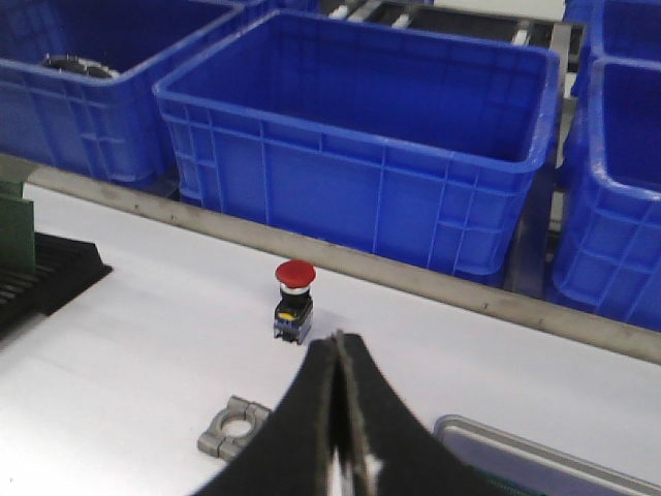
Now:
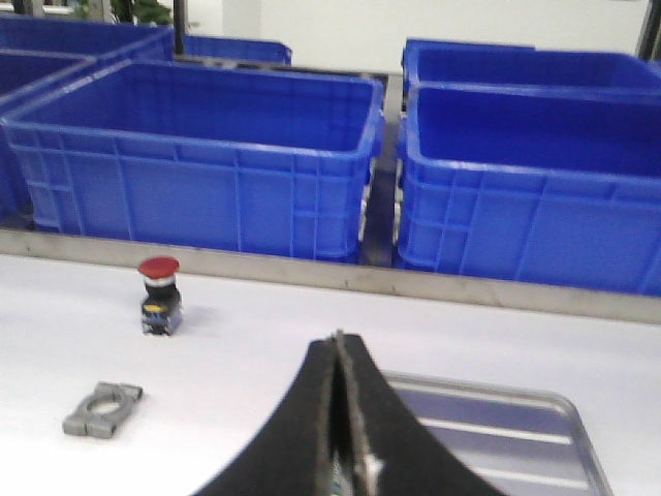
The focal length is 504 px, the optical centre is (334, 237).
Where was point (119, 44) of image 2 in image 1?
out of view
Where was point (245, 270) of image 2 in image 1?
[376, 271]
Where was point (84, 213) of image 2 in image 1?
[225, 189]
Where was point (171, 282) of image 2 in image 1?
[306, 291]
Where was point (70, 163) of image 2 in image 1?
[216, 139]
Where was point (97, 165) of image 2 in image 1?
[242, 149]
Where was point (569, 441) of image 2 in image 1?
out of view
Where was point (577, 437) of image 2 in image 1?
out of view
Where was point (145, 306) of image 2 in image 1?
[279, 313]
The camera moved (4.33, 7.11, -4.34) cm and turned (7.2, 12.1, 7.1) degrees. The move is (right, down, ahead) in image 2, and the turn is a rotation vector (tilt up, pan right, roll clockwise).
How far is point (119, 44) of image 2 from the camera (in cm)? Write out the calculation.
In image 1: out of view, so can't triangulate
Depth ≈ 106.7 cm
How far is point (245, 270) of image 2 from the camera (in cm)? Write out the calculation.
In image 1: (376, 271)
Lens distortion: small
Corrected for the turn = (376, 271) rotated by (-7.2, -12.1, -7.1) degrees = (277, 337)
Disparity in y = 337 - 270 = 67 px
Pixels from centre = 337 - 237 = 100 px
Depth = (focal length * move down - pixels from centre * move ahead) / disparity = (504 * 7.11 - 100 * (-4.34)) / 67 = (3583.44 - (-434)) / 67 = 4017.44 / 67 = 60.0 cm
